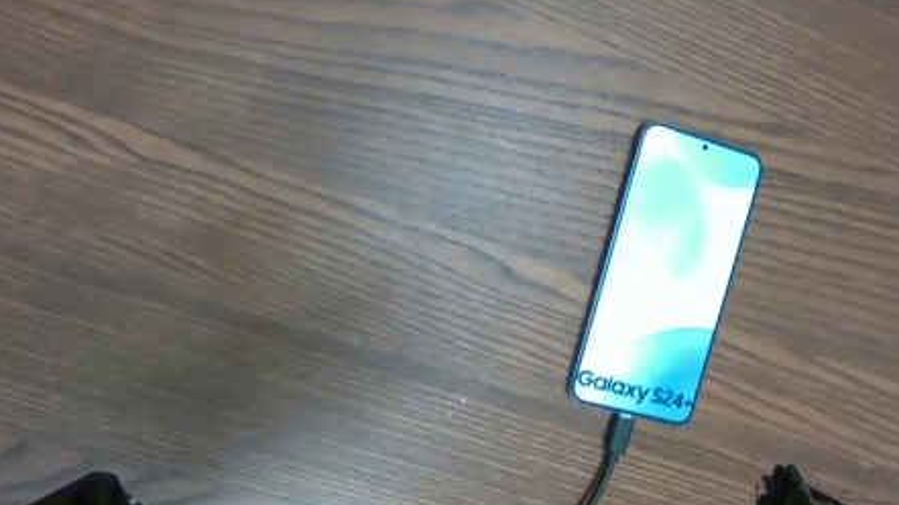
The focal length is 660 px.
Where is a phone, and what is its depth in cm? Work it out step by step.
Location: (692, 178)
Edge pixels: (626, 412), (705, 138)
Size in the image = sqrt((705 - 626)^2 + (412 - 138)^2) = 285 px
Actual size ≈ 15.7 cm
Depth = focal length * actual size / size in the image = 660 * 15.7 / 285 = 36.4 cm
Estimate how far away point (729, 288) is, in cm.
38.0
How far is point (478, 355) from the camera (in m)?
0.36
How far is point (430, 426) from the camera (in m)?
0.35
